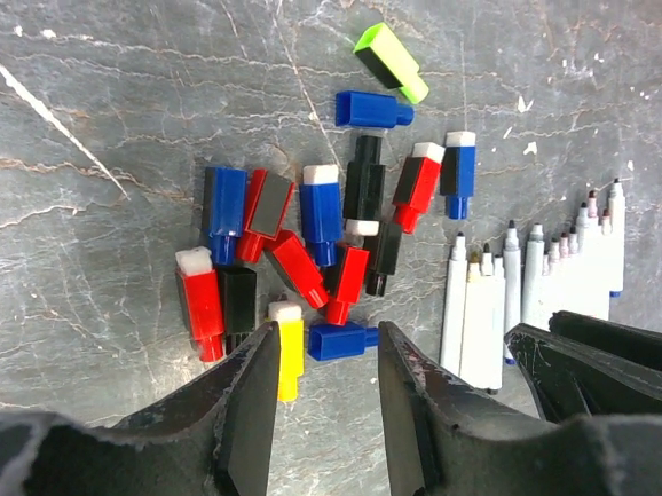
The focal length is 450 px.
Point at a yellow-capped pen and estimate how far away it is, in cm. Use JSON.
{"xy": [379, 48], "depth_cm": 17.2}
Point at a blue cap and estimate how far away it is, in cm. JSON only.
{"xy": [221, 243], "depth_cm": 15.7}
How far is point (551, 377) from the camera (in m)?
0.205
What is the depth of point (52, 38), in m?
0.129
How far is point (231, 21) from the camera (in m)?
0.154
